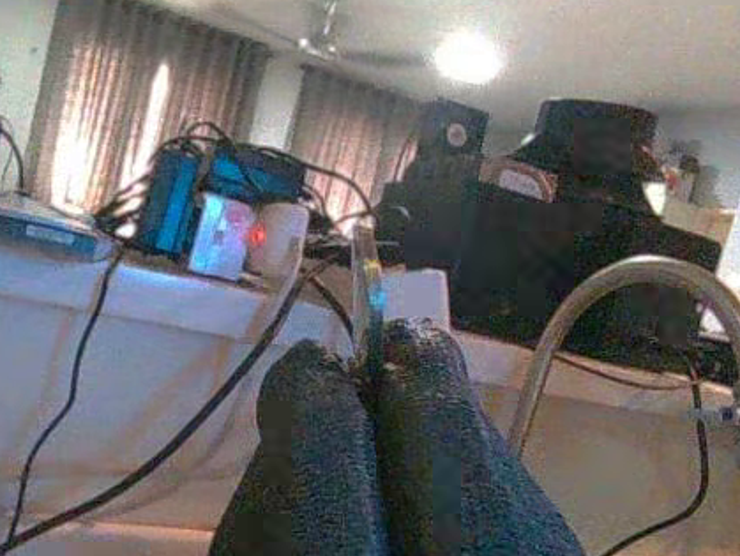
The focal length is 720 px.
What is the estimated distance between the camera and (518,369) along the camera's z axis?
0.615 m

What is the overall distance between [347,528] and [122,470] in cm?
46.9

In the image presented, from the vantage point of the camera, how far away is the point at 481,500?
6.4cm

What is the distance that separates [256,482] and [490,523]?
22 millimetres

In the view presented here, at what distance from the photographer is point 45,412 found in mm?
453

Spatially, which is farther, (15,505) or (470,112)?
(470,112)

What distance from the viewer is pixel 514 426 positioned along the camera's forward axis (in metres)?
0.593

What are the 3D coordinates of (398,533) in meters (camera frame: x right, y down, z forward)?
(0.003, 0.024, 0.066)

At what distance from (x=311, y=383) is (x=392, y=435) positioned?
11 mm

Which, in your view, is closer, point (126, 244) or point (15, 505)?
point (15, 505)

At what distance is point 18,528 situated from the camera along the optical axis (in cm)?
45.0

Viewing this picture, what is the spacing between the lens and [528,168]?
2.461 feet

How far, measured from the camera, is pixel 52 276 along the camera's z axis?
444mm

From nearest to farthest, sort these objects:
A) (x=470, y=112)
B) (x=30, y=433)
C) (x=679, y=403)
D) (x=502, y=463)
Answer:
1. (x=502, y=463)
2. (x=30, y=433)
3. (x=679, y=403)
4. (x=470, y=112)

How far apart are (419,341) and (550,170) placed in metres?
0.743

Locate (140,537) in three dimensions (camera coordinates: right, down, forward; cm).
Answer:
(-17.1, 19.5, 50.5)

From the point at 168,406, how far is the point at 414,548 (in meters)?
0.455

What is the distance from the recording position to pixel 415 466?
7.0cm

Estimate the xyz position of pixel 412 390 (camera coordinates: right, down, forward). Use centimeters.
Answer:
(0.5, 1.3, 8.2)

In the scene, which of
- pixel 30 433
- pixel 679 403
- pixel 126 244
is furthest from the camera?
pixel 679 403

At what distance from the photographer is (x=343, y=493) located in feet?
0.210

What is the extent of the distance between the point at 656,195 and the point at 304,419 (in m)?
0.857

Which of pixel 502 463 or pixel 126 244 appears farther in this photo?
pixel 126 244
